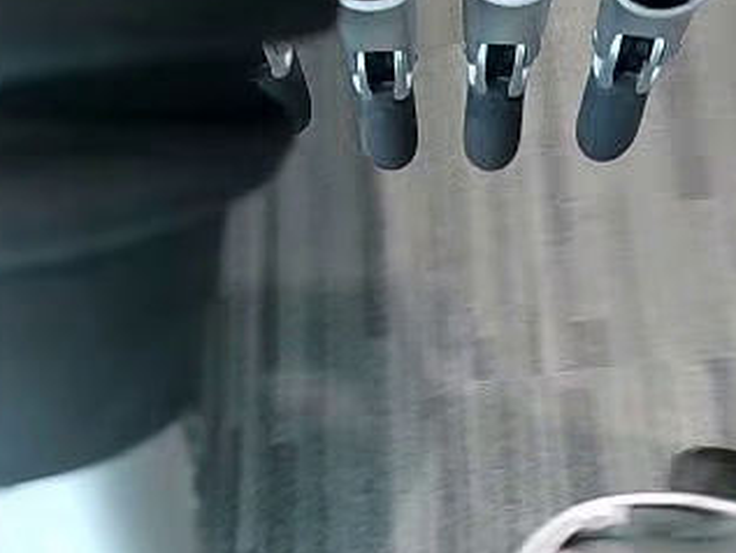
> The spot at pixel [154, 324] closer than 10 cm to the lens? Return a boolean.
True
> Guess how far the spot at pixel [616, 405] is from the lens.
Estimated at 57.9 cm.
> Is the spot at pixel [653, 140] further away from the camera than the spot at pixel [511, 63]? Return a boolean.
True
